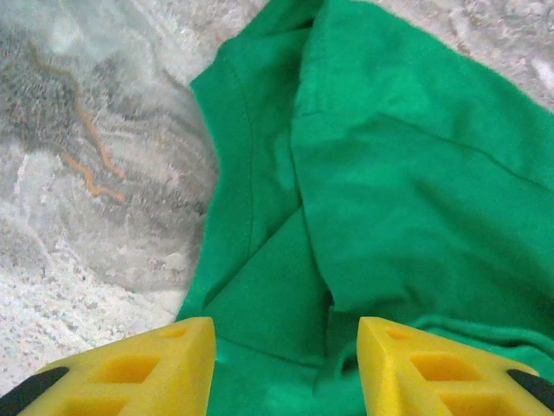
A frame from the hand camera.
1. Estimate the distance from the camera to the surface at (45, 341). Use a full sentence.
The z-distance from the camera to the surface at (45, 341) is 12.9 cm.
2. Estimate the distance from the camera to the surface at (379, 285). Use a full sentence.
The z-distance from the camera to the surface at (379, 285) is 15.6 cm.
3. Estimate the distance from the camera to the surface at (9, 141). Use a full sentence.
The z-distance from the camera to the surface at (9, 141) is 13.0 cm.
4. Estimate the distance from the camera to the surface at (257, 225). Use a full sentence.
The z-distance from the camera to the surface at (257, 225) is 14.6 cm.
5. Estimate the distance from the camera to the surface at (116, 296). Use a full sentence.
The z-distance from the camera to the surface at (116, 296) is 13.7 cm.
6. Estimate the distance from the camera to the surface at (134, 170). Use a full sentence.
The z-distance from the camera to the surface at (134, 170) is 14.1 cm.
7. Could you estimate how far the surface at (325, 236) is from the camera? Use a full sentence.
In camera coordinates, the surface at (325, 236) has a depth of 15.2 cm.
8. If you measured straight from the surface at (116, 296) to the surface at (257, 225) with a ruler, what would you get? Use a full sentence.
The vector from the surface at (116, 296) to the surface at (257, 225) has a length of 6.4 cm.
